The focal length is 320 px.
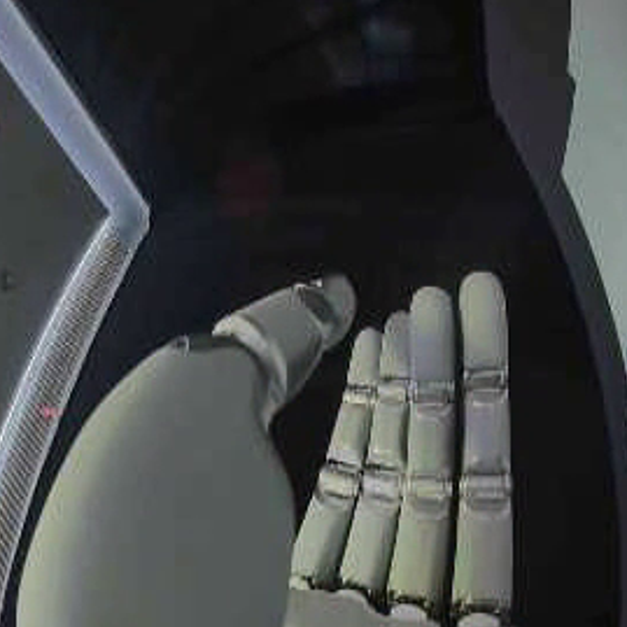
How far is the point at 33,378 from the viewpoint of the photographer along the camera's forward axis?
100.0 centimetres

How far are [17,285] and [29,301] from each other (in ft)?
0.27

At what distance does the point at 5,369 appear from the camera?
90.8cm

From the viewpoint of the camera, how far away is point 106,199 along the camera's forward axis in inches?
58.78

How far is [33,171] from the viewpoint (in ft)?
3.70

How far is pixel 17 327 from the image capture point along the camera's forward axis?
985mm

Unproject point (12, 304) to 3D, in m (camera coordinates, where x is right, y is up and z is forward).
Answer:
(-1.266, 0.114, 0.978)

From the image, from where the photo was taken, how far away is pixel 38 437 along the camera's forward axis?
940 mm

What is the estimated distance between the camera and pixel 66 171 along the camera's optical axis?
129.7cm

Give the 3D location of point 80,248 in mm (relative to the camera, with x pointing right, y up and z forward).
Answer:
(-1149, 326, 1334)

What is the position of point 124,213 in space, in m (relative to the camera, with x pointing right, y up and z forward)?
(-1.010, 0.491, 1.548)

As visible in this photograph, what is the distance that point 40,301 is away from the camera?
110.4cm

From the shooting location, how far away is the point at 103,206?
4.890 feet
